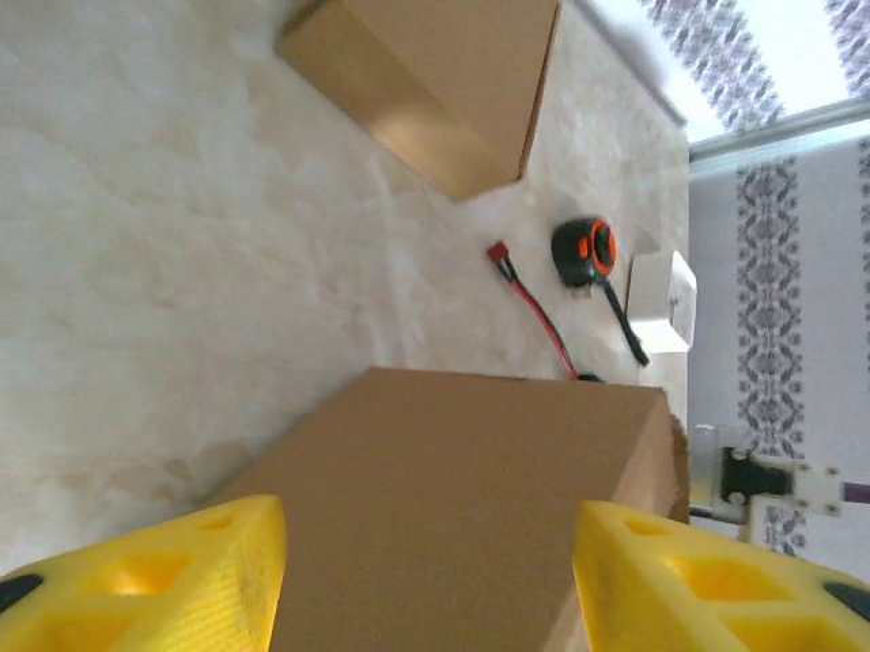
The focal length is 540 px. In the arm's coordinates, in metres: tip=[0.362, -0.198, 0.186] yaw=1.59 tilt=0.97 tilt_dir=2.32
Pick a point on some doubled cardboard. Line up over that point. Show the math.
Doubled cardboard: at (442, 78)
Spot straight below the gripper: (110, 453)
Gap right in the image ≈ 0.127 m
Gap up in the image ≈ 0.191 m
Image right, in the arm's axes = (cos(yaw), sin(yaw)) = (cos(1.59), sin(1.59)) = (-0.019, 1.000)
Image up, in the arm's axes = (-sin(yaw), cos(yaw)) = (-1.000, -0.019)
Move = gap right * image right + gap up * image up = 0.127 * (-0.019, 1.000) + 0.191 * (-1.000, -0.019) = (-0.193, 0.123) m
Target = tip + move = (0.362, -0.198) + (-0.193, 0.123) = (0.169, -0.075) m
Distance to move = sqrt((-0.193)^2 + 0.123^2) = 0.229 m
Lined up to begin with (within 0.02 m)? 0.229 >= 0.02, so no
